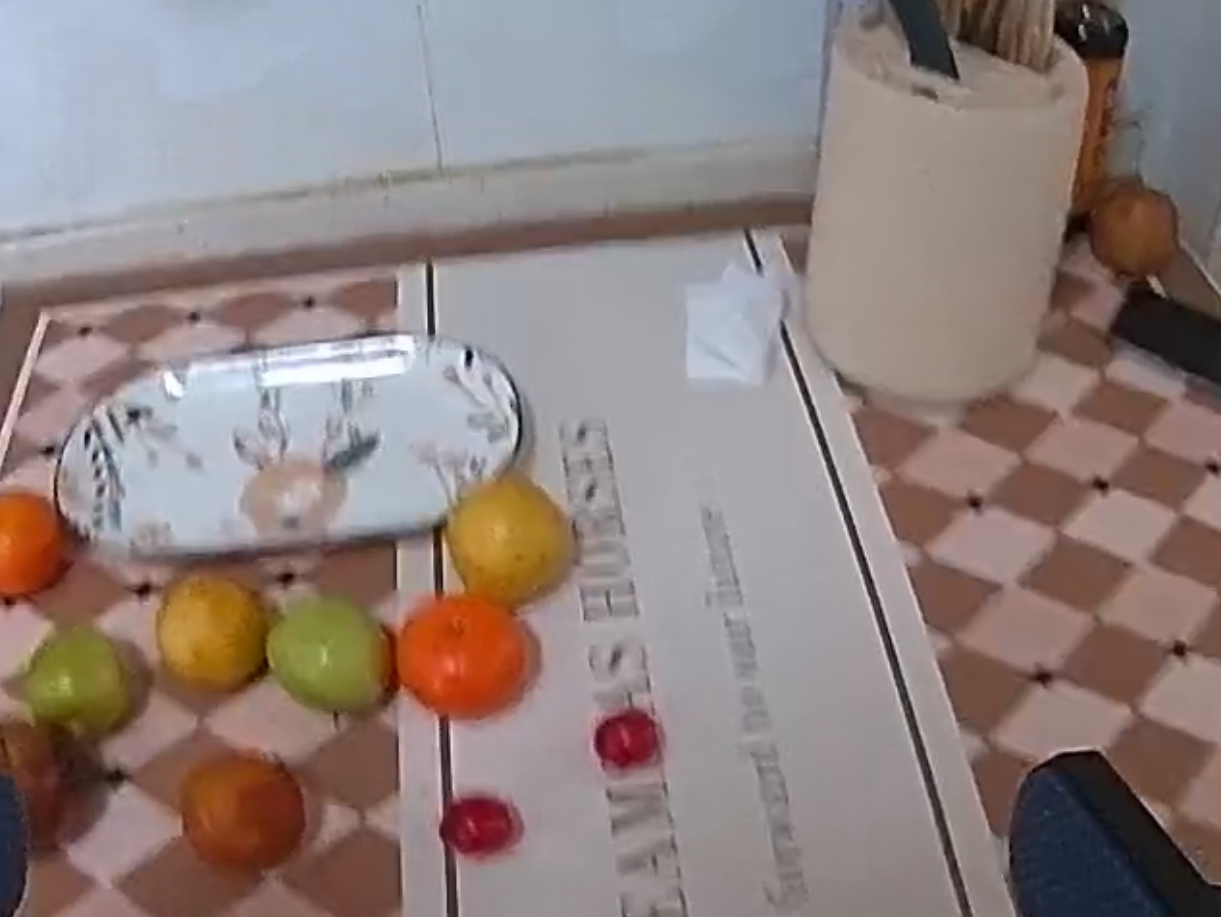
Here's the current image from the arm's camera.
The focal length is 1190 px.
Q: Suppose a sheet of paper hides the photo's left half. Would most of the cream utensil holder at pixel <940, 230> be hidden?
A: no
Q: Drag the oval patterned plate at pixel <295, 451> horizontally toward the nearest side edge of the frame. Which of its sides is at the front, right or left?
A: left
